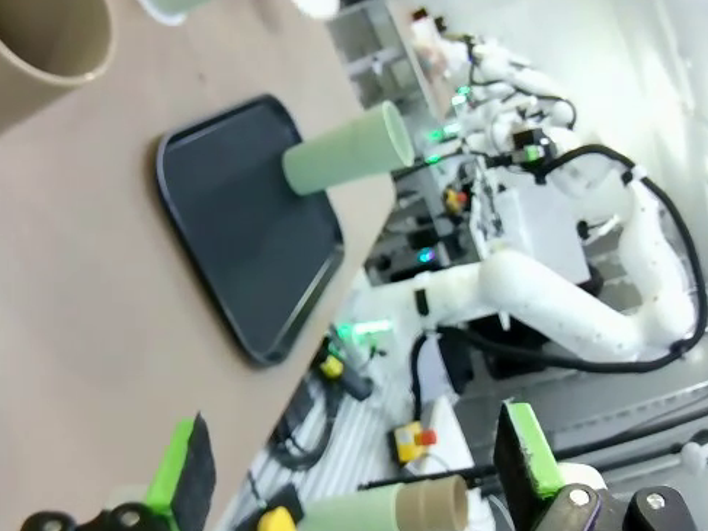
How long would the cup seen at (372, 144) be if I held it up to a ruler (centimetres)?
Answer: About 17.6 cm
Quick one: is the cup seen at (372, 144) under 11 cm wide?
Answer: Yes
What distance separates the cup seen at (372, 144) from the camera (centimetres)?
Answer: About 64.2 cm
